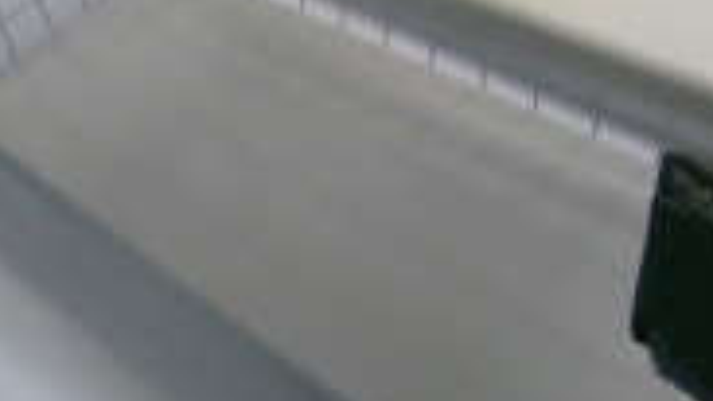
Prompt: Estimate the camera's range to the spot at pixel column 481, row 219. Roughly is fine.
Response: 0.34 m

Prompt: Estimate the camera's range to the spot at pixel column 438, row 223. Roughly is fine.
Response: 0.34 m

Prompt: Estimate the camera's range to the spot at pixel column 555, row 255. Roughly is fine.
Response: 0.33 m

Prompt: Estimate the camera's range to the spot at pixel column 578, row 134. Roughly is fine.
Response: 0.37 m

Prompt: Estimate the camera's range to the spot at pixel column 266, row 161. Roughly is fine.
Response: 0.36 m

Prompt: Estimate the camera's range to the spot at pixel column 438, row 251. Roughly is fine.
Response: 0.33 m

